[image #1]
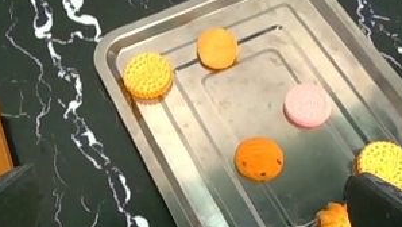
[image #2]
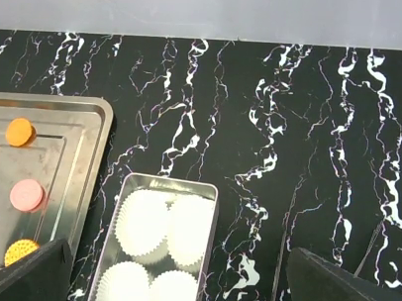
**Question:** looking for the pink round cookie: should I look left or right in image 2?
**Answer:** left

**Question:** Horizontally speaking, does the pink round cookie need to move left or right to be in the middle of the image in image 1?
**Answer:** left

